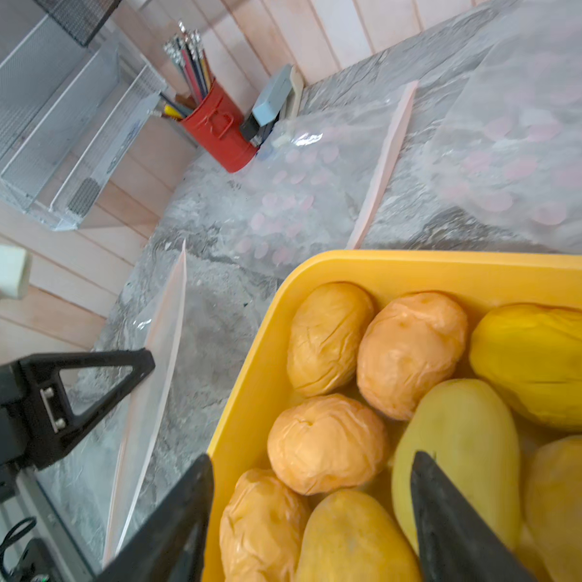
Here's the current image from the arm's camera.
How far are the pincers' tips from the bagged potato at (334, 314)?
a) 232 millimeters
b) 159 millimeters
b
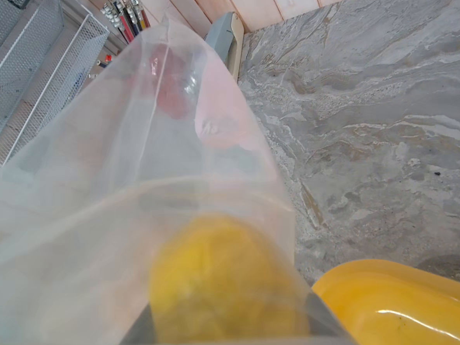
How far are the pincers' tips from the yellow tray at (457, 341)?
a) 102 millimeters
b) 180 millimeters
b
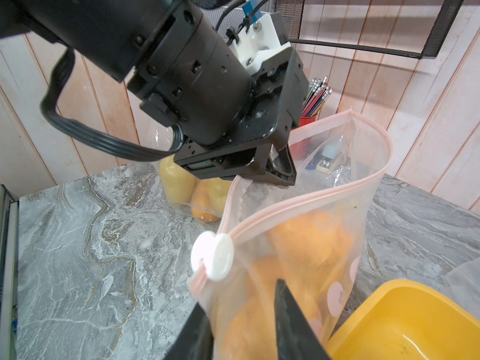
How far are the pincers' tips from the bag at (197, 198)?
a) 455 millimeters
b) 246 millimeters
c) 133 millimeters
b
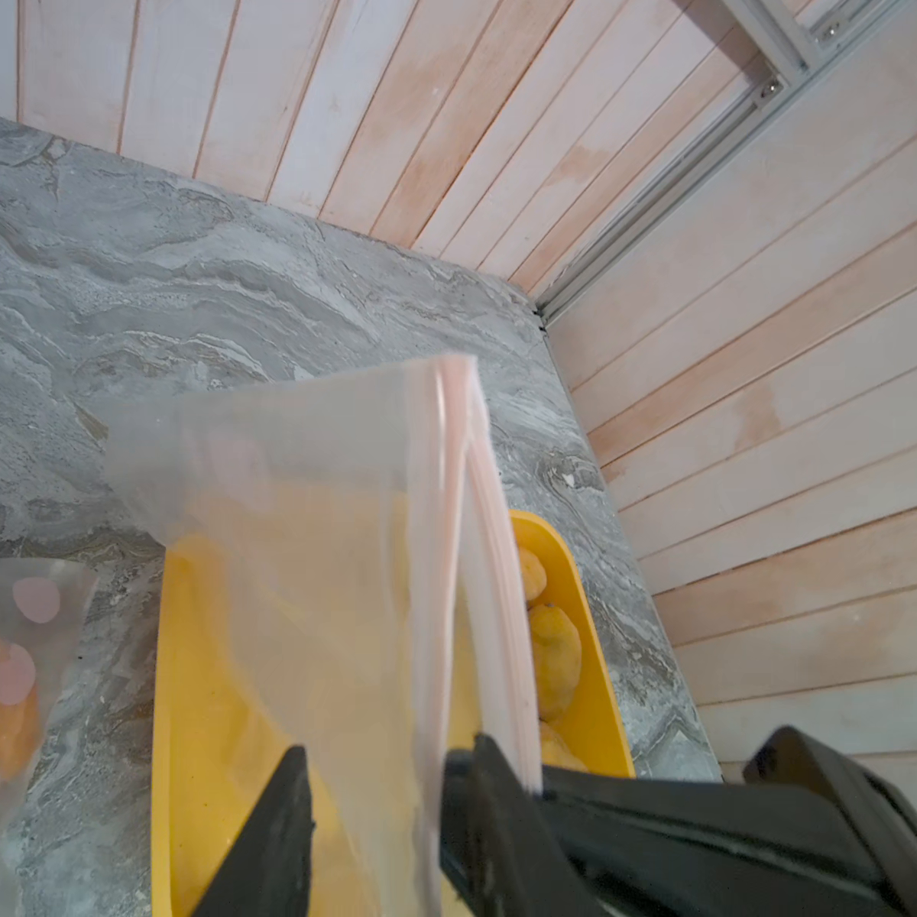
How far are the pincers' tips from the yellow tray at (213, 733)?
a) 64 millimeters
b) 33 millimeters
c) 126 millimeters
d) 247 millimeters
d
